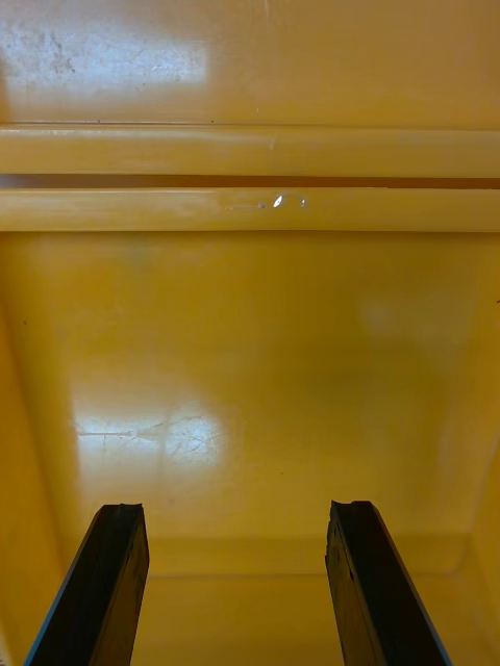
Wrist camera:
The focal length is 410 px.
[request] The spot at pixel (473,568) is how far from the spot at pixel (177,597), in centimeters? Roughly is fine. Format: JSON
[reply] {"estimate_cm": 21}
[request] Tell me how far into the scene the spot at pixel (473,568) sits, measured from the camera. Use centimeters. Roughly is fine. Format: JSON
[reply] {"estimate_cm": 29}
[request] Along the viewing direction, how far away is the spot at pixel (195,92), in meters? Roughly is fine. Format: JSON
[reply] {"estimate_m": 0.19}
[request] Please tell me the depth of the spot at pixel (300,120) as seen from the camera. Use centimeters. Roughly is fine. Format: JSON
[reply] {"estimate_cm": 19}
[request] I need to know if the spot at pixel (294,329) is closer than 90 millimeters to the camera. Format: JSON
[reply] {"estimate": false}
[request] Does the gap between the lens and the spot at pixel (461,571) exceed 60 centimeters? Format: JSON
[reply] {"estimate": false}
